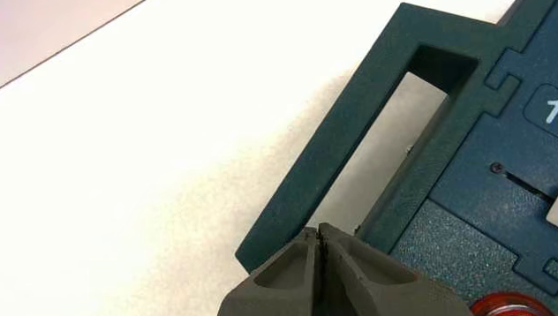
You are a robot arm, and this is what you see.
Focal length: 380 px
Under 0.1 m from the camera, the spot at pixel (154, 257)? no
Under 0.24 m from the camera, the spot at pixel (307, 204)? yes
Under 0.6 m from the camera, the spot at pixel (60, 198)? yes
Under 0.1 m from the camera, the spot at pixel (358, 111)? no
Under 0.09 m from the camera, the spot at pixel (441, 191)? no
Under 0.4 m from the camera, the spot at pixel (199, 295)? yes
